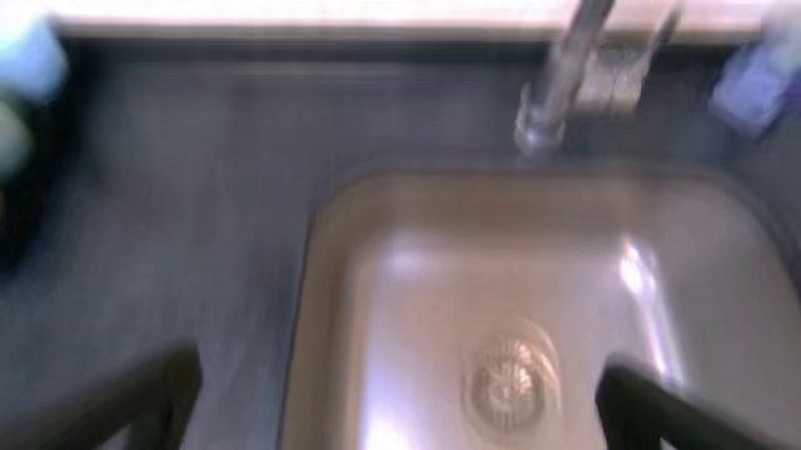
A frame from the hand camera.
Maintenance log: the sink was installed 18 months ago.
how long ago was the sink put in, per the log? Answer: 18 months ago
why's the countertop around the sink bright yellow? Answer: it's dark grey, not yellow
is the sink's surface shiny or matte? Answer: shiny, with bright reflections
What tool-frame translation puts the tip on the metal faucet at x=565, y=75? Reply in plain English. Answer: 131 mm right, 29 mm up and 287 mm forward, relative to the hand.
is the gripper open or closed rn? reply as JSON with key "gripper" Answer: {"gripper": "open"}
